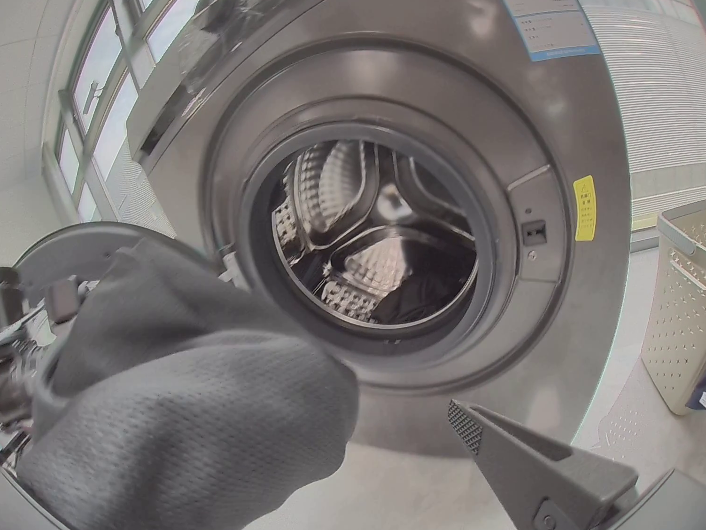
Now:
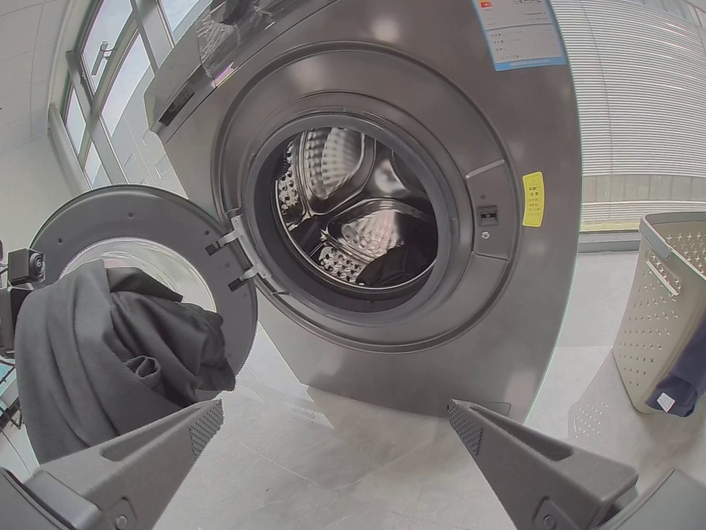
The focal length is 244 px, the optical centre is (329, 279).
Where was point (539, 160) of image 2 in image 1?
[586, 163]
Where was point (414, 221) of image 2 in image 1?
[422, 248]
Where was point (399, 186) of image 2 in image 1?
[406, 211]
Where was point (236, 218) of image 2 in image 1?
[229, 256]
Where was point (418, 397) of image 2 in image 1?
[449, 441]
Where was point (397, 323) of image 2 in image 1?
[426, 366]
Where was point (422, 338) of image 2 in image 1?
[456, 379]
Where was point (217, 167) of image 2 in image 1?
[205, 198]
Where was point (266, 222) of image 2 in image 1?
[263, 259]
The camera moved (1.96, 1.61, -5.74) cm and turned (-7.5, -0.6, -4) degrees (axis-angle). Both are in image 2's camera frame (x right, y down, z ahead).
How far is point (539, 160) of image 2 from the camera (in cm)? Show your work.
In image 1: (586, 163)
Lens distortion: too large to triangulate
Estimated depth ≈ 16.5 cm
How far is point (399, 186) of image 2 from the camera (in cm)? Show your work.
In image 1: (406, 211)
Lens distortion: small
With the camera's turn undone = (406, 211) rotated by (7.5, 0.6, 4) degrees = (418, 181)
Disparity in x = 418 − 399 = 19 px
Pixels from centre = 418 − 329 = 89 px
Depth = (focal length × move right − pixels from centre × move ahead) / disparity = (244 × 1.96 − 89 × (-5.74)) / 19 = (478.24 − (-510.86)) / 19 = 989.1 / 19 = 52.1 cm
